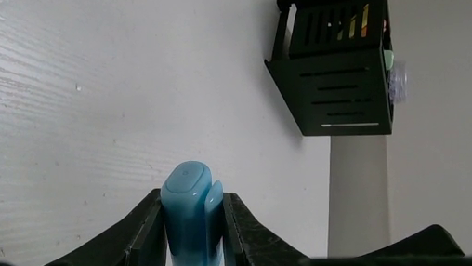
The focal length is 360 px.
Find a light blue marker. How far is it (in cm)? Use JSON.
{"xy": [190, 199], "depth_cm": 12.3}
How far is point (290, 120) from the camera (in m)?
0.531
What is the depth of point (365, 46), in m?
0.387
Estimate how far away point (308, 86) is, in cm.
46.5
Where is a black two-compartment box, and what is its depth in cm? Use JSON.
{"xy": [327, 66], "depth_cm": 42.0}
